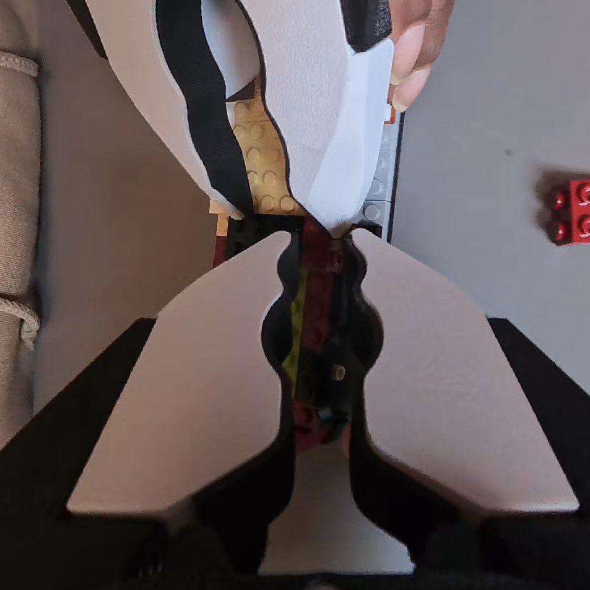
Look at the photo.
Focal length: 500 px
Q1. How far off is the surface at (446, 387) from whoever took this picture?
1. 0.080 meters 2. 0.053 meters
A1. 1

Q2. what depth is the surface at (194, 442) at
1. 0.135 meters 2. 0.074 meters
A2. 2

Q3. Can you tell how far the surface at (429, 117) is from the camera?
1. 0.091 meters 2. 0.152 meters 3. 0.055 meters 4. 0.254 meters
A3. 2

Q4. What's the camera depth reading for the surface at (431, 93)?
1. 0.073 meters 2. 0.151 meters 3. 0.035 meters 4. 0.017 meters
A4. 2

